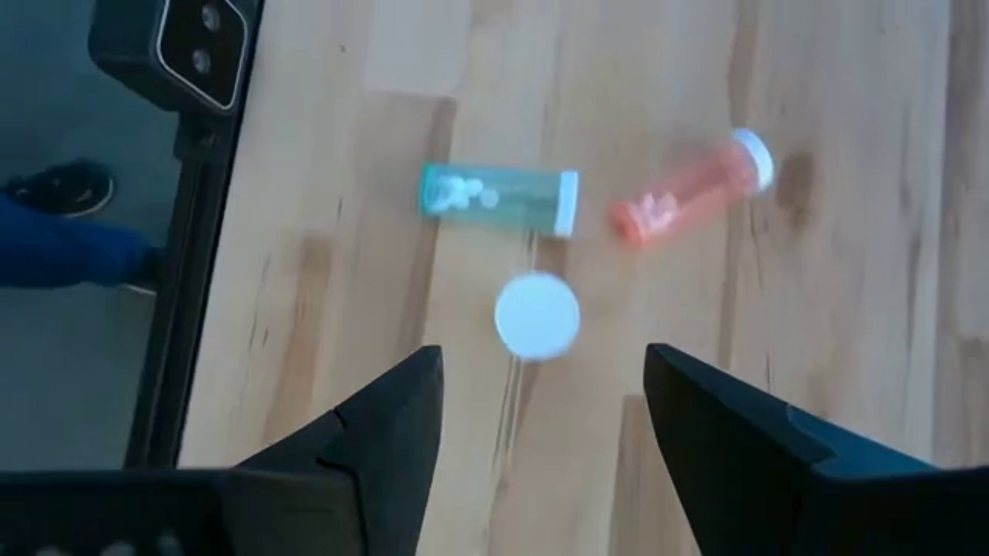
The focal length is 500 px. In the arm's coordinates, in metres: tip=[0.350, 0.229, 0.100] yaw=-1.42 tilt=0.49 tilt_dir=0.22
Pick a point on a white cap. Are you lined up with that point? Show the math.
White cap: at (536, 309)
Where the gripper would land: (545, 359)
Error right in the picture ≈ -0.003 m
Error up in the picture ≈ 0.015 m
Picture right, in the arm's axes = (cos(yaw), sin(yaw)) = (cos(-1.42), sin(-1.42)) = (0.150, -0.989)
Picture up, in the arm's axes = (-sin(yaw), cos(yaw)) = (0.989, 0.150)
Move = error right * picture right + error up * picture up = -0.003 * (0.150, -0.989) + 0.015 * (0.989, 0.150) = (0.014, 0.005) m
New position = tip + move = (0.350, 0.229) + (0.014, 0.005) = (0.364, 0.234) m
Distance to move = sqrt(0.014^2 + 0.005^2) = 0.015 m
Lined up (within 0.02 m)? 0.015 < 0.02, so yes
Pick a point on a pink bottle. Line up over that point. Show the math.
Pink bottle: at (730, 175)
Where the gripper would land: (545, 359)
Error right in the picture ≈ 0.082 m
Error up in the picture ≈ 0.076 m
Picture right, in the arm's axes = (cos(yaw), sin(yaw)) = (cos(-1.42), sin(-1.42)) = (0.150, -0.989)
Picture up, in the arm's axes = (-sin(yaw), cos(yaw)) = (0.989, 0.150)
Move = error right * picture right + error up * picture up = 0.082 * (0.150, -0.989) + 0.076 * (0.989, 0.150) = (0.087, -0.070) m
New position = tip + move = (0.350, 0.229) + (0.087, -0.070) = (0.437, 0.159) m
Distance to move = sqrt(0.087^2 + (-0.070)^2) = 0.112 m
Lined up already (within 0.02 m)? 0.112 >= 0.02, so no
